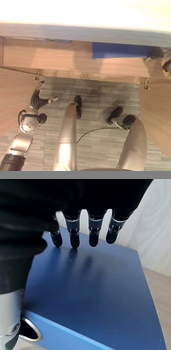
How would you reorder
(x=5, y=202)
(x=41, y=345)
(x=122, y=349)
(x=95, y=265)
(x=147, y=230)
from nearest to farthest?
(x=5, y=202), (x=122, y=349), (x=41, y=345), (x=95, y=265), (x=147, y=230)

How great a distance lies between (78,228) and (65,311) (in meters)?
0.11

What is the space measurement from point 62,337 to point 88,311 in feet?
0.09

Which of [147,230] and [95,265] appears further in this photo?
[147,230]

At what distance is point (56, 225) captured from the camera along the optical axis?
6.7 cm

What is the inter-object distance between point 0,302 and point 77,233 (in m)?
0.12

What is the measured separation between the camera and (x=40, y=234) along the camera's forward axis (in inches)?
2.33

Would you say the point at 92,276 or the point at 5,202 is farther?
the point at 92,276

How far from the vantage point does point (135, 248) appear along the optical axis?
319 millimetres

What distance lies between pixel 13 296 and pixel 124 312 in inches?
3.38

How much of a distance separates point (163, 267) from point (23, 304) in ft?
1.11

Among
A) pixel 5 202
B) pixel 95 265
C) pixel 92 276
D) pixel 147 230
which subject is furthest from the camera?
pixel 147 230

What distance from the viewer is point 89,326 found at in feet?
0.27

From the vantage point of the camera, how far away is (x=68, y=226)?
149 mm

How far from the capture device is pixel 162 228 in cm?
29.2

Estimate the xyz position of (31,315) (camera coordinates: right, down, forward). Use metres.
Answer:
(-0.037, 0.035, 0.076)

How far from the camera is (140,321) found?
9.8 cm

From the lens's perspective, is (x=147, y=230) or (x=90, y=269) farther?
(x=147, y=230)

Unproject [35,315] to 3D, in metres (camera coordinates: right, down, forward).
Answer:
(-0.034, 0.034, 0.075)

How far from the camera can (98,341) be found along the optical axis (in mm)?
74

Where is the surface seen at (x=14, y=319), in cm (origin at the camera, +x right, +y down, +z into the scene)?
(-4.5, 3.5, 6.9)

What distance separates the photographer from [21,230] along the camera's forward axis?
0.156 ft
